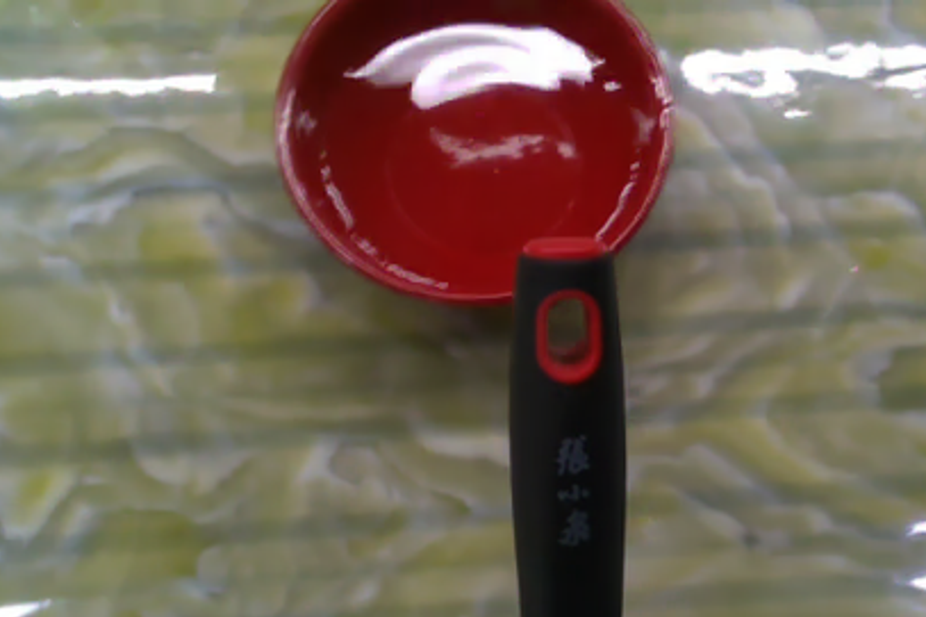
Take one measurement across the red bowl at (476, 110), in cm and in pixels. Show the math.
True span ≈ 15.9 cm
Opposite edges: (278, 152), (670, 152)
Span in the image = 670 − 278 = 392 px
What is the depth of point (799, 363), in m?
0.458
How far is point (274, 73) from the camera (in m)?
0.481
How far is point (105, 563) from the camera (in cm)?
42.6
